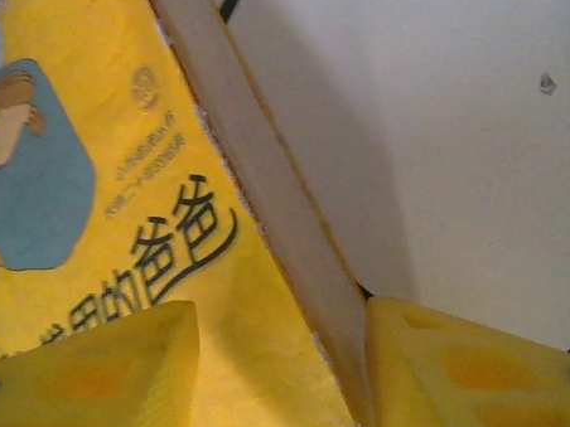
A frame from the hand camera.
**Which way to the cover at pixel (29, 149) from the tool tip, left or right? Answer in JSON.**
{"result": "left"}

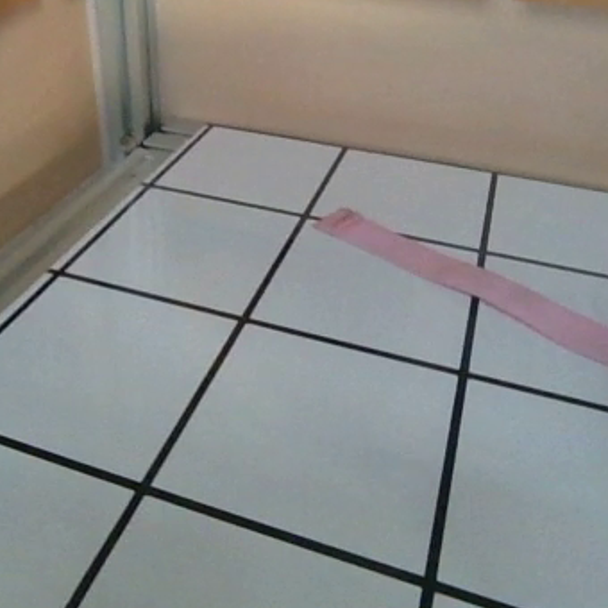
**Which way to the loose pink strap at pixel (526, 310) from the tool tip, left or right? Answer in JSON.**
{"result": "right"}

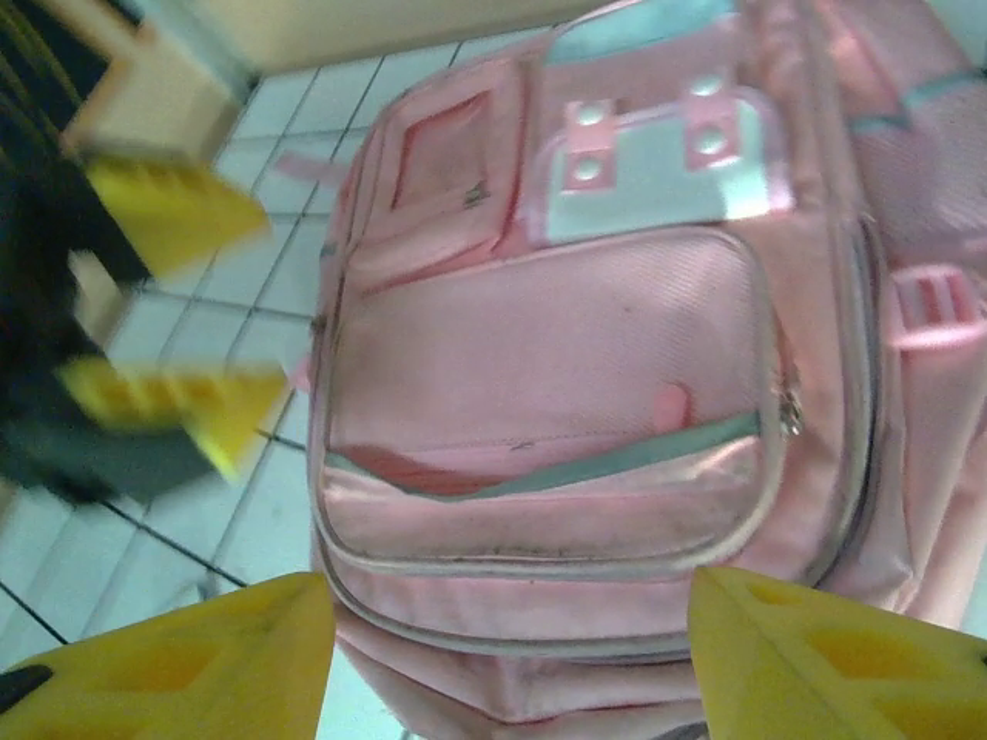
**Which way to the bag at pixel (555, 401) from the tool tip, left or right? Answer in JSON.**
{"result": "right"}

